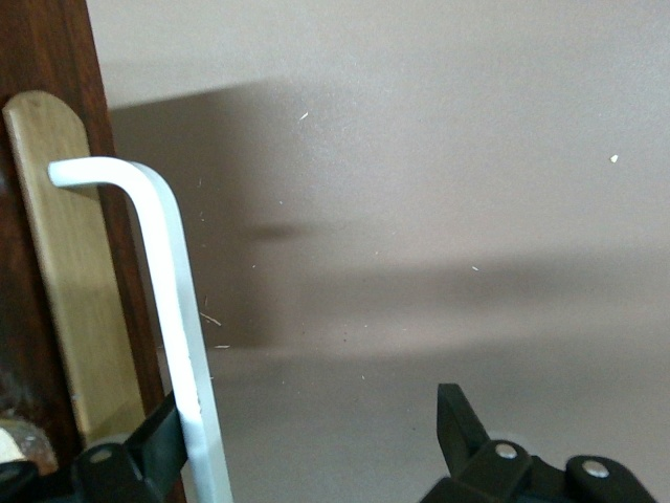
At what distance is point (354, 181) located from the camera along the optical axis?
0.26 meters

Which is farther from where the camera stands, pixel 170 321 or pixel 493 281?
pixel 493 281

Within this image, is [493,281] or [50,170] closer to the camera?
[50,170]

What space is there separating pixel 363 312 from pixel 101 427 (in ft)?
0.56

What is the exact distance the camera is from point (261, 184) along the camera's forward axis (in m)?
0.27

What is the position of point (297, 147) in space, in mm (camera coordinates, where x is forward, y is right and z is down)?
(258, -26, -69)

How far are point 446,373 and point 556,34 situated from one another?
0.710 feet

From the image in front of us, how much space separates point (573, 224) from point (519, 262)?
3.8 centimetres

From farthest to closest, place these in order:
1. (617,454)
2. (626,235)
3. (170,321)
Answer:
(617,454)
(626,235)
(170,321)

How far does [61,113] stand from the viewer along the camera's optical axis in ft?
0.43

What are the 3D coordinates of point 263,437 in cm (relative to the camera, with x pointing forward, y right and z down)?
(29.2, -5.4, 13.1)

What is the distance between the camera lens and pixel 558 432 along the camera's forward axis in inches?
10.54

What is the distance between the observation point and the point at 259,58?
0.25m

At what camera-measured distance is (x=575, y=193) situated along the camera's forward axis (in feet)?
0.80

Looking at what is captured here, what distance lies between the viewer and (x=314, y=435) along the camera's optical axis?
11.31 inches

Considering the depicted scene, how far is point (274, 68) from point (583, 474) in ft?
0.82

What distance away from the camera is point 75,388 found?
0.406 ft

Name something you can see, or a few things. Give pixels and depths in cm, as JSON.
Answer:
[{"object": "drawer", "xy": [63, 262], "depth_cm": 12.5}, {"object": "handle", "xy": [179, 314], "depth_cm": 11.9}]
